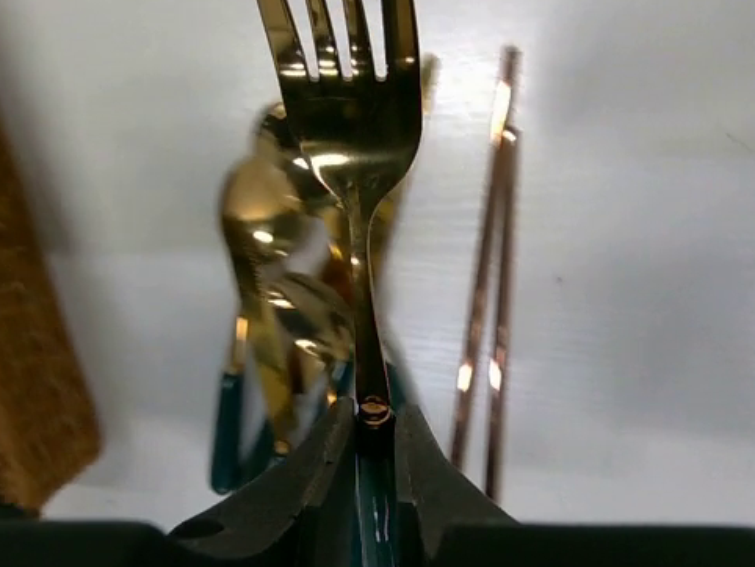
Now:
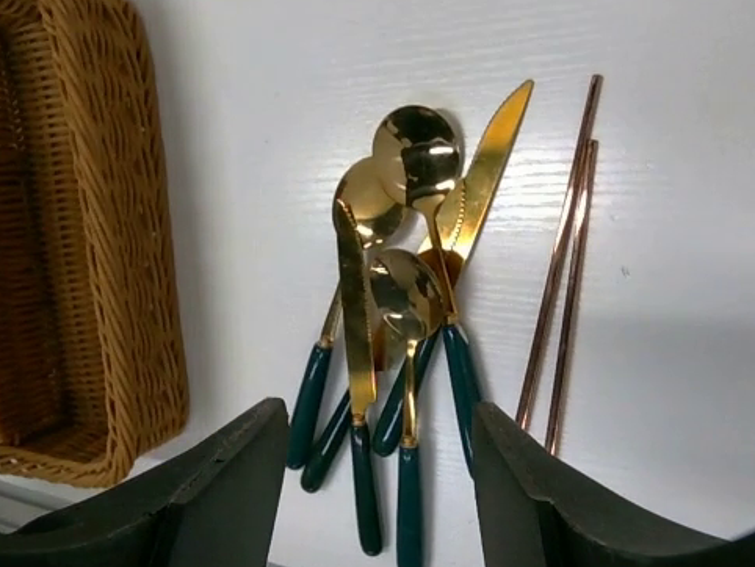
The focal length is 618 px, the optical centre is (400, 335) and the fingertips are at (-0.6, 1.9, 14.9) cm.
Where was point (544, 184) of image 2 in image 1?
[460, 176]
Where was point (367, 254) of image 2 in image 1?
[265, 270]
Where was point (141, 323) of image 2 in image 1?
[17, 354]
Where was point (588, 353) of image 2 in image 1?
[524, 365]
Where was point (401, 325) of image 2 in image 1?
[317, 352]
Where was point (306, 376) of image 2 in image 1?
[219, 403]
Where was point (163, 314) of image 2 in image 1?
[48, 339]
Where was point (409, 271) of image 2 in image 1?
[317, 307]
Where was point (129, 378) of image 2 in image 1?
[9, 419]
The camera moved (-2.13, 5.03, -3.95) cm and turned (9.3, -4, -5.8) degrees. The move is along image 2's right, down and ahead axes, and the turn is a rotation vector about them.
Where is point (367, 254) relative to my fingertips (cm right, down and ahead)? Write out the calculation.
In image 1: (265, 270)
Lens distortion: small
Without the rotation = (265, 270) rotated by (-9.3, 4, 5.8) degrees = (312, 360)
Parallax in y = 360 - 254 = 106 px
Pixels from centre = 360 - 335 = 25 px
Depth = (focal length · move down - pixels from centre · move ahead) / parallax = (618 · 5.03 - 25 · (-3.95)) / 106 = (3108.54 - (-98.75)) / 106 = 3207.29 / 106 = 30.3 cm
Right of the camera = (x - centre x) · depth / focal length = (367 - 400) · 30.3 / 618 = -1.6 cm
Down from the camera = (y - centre y) · depth / focal length = (254 - 335) · 30.3 / 618 = -4.0 cm
Offset = (right, down, depth) - fingertips = (-1.6, -4.0, 30.3) - (-0.6, 1.9, 14.9) = (-1.0, -5.9, 15.4) cm
Between the fingers? no
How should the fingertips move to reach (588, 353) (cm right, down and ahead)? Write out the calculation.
In image 1: (524, 365)
Lens distortion: small
Without the rotation = (524, 365) rotated by (-9.3, 4, 5.8) degrees = (564, 484)
Parallax in y = 484 - 353 = 131 px
Pixels from centre = 484 - 335 = 149 px
Depth = (focal length · move down - pixels from centre · move ahead) / parallax = (618 · 5.03 - 149 · (-3.95)) / 131 = (3108.54 - (-588.55)) / 131 = 3697.09 / 131 = 28.2 cm
Right of the camera = (x - centre x) · depth / focal length = (588 - 400) · 28.2 / 618 = 8.6 cm
Down from the camera = (y - centre y) · depth / focal length = (353 - 335) · 28.2 / 618 = 0.8 cm
Offset = (right, down, depth) - fingertips = (8.6, 0.8, 28.2) - (-0.6, 1.9, 14.9) = (9.2, -1.1, 13.3) cm
Between the fingers? no
